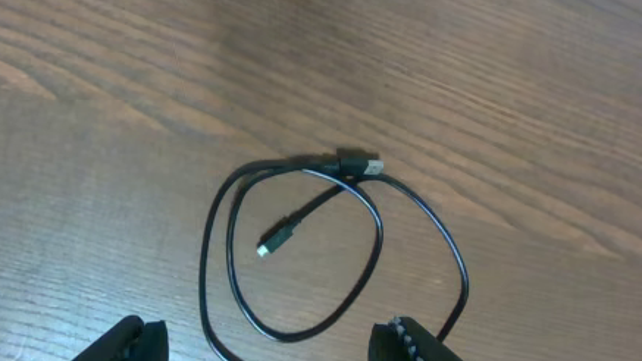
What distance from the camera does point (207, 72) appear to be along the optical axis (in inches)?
12.57

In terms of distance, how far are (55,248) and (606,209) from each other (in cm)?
41.9

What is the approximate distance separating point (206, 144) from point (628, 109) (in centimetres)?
35.2

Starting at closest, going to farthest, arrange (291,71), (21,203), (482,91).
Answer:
(21,203) < (291,71) < (482,91)

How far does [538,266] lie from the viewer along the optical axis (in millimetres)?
392

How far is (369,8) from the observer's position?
35.8 centimetres

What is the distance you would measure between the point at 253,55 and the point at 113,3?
0.324ft

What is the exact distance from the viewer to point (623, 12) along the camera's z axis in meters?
0.43

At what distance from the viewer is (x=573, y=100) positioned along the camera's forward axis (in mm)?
409

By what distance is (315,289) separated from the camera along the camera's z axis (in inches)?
13.23

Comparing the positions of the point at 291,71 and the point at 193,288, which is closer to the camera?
the point at 193,288

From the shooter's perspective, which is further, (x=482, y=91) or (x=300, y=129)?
(x=482, y=91)

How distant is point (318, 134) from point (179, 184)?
0.10 metres

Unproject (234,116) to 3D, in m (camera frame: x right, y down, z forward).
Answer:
(-0.060, -0.044, 0.324)

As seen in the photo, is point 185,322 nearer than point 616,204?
Yes

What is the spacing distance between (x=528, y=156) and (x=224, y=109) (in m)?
0.24

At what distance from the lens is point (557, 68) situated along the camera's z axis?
406mm

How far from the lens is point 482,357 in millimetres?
374

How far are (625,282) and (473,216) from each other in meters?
0.15

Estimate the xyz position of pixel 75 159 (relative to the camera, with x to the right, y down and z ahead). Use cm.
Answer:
(-15.8, -1.4, 29.1)

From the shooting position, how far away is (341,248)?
343 millimetres

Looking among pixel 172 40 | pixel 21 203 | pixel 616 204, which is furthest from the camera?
pixel 616 204

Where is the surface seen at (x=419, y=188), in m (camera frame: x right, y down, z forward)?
(0.071, 0.006, 0.363)
